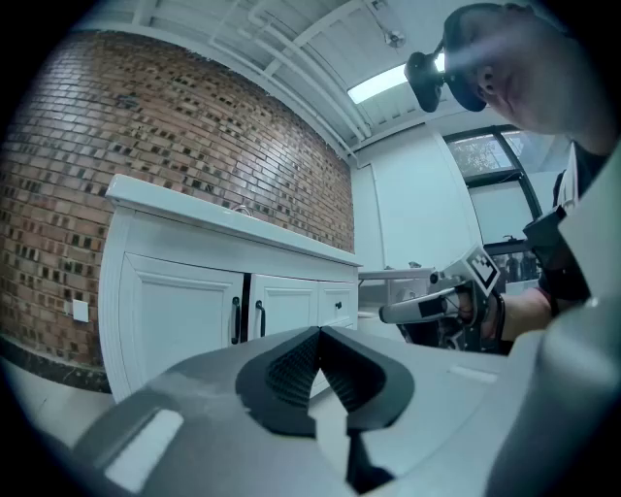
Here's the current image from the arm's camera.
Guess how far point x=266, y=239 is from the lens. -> 39.6 cm.
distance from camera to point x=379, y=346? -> 7.0 cm.
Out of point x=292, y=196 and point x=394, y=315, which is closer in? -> Point x=394, y=315.
